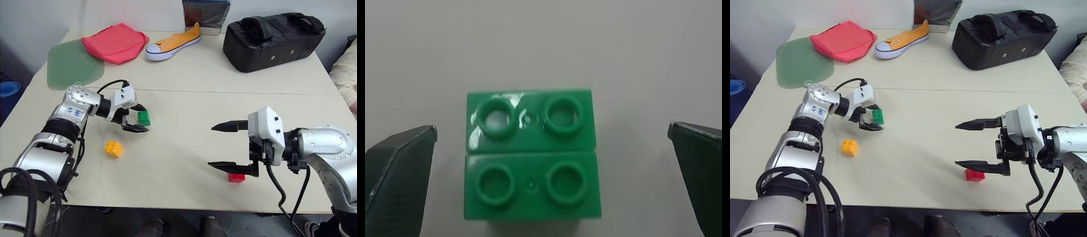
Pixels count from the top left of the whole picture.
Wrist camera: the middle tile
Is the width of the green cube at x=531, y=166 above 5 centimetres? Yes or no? No
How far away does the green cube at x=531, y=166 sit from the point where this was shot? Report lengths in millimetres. 90 millimetres
